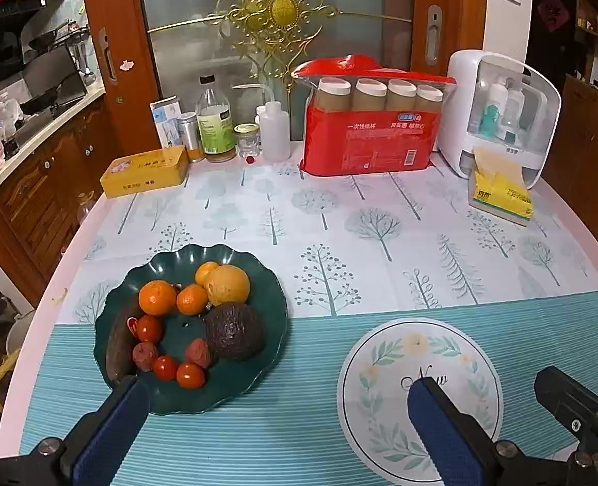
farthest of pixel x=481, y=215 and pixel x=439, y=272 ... pixel x=481, y=215
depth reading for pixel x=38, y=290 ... 1016 mm
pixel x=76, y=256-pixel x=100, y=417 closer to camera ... pixel x=100, y=417
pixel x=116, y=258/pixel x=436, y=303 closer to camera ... pixel x=436, y=303
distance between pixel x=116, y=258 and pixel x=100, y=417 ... 454 mm
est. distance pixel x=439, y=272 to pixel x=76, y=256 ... 601 mm
